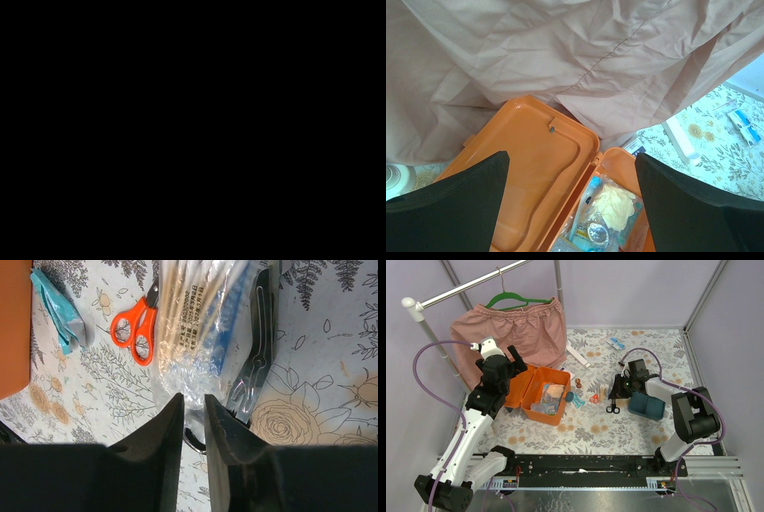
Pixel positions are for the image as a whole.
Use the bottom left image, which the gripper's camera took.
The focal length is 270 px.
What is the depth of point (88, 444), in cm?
3.4
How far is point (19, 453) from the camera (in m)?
0.033
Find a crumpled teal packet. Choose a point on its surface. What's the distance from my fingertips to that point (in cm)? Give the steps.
Where the fingertips would meet: at (194, 399), depth: about 14.9 cm
Crumpled teal packet: at (57, 306), depth: about 21.5 cm
Ahead = object depth - fingertip depth = 21.5 - 14.9 = 6.6 cm
Right of the fingertips: about -11.1 cm
Down from the fingertips: about -6.6 cm
Distance = sqrt(ahead^2 + right^2 + down^2) = sqrt(6.6^2 + (-11.1)^2 + (-6.6)^2) = 14.5 cm
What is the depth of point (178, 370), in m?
0.165
